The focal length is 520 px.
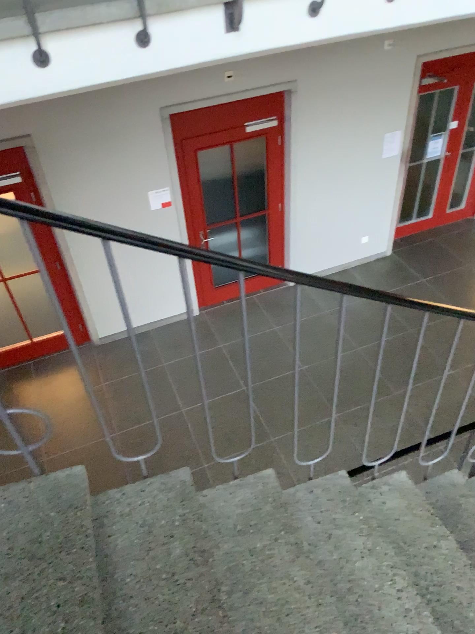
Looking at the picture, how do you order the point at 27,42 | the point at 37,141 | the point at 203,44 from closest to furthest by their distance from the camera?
the point at 27,42, the point at 203,44, the point at 37,141

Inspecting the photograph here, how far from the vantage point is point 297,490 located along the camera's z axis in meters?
1.84

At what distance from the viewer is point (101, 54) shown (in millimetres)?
1504

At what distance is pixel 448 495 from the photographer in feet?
7.21

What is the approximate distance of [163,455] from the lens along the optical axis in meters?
4.86

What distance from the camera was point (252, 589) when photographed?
5.03ft

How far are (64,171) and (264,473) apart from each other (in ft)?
12.5

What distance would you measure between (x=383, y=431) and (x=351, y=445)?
16.4 inches

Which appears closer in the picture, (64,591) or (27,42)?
(64,591)

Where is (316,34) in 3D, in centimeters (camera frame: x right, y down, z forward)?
(26, -90, 170)

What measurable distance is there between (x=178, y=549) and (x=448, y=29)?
7.45 feet

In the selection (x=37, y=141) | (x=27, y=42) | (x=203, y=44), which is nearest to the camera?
(x=27, y=42)

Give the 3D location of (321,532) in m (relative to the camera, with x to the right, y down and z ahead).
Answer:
(0.29, 0.76, 1.80)

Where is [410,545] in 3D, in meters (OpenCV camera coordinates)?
(0.63, 0.85, 1.90)

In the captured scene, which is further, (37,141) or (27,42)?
(37,141)

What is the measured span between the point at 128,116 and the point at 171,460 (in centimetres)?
313

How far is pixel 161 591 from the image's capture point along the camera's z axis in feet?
4.53

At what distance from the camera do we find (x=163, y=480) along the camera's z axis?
5.42 ft

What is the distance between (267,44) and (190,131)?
3394 mm

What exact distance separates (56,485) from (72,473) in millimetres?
49

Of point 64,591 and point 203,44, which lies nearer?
point 64,591

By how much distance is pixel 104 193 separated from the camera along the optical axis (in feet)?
16.3

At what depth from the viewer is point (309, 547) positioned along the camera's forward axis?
173cm
